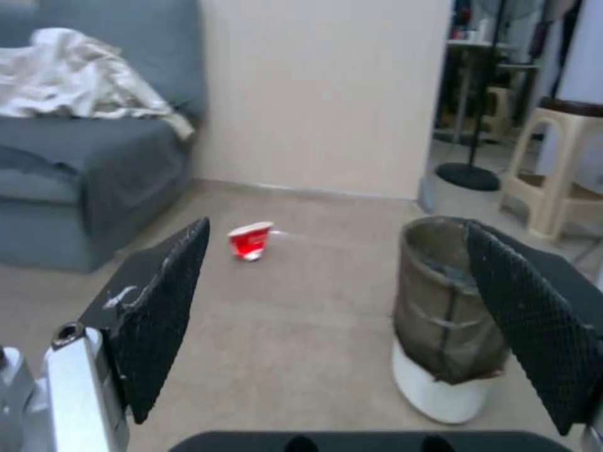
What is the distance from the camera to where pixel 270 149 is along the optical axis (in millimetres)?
1491

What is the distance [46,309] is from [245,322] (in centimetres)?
45.7

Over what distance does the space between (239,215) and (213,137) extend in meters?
0.405

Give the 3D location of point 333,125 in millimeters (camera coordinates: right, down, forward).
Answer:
(152, -366, 1459)

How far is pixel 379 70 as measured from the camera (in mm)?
1391

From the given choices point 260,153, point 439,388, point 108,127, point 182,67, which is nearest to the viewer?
point 439,388

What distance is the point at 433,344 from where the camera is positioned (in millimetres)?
542

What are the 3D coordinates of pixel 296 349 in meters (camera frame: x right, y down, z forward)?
(-0.011, 0.204, 0.686)

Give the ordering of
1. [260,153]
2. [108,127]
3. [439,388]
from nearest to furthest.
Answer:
[439,388] → [108,127] → [260,153]

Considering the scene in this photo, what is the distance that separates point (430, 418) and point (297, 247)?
2.014 feet

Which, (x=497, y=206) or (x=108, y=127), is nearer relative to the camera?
(x=108, y=127)

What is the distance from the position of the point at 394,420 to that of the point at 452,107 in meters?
3.520

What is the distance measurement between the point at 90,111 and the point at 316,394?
1.016m

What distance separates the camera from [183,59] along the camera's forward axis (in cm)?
126.6

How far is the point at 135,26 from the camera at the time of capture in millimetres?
1190

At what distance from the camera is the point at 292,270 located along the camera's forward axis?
96.3 cm

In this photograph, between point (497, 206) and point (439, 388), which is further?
point (497, 206)

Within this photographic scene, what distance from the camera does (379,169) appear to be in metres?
1.517

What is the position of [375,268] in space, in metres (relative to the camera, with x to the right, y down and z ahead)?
(0.245, 0.100, 1.022)

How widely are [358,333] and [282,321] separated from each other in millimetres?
188

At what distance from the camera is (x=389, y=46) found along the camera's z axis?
1363 mm

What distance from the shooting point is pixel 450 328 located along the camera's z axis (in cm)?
51.4

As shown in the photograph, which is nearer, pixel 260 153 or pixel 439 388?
pixel 439 388
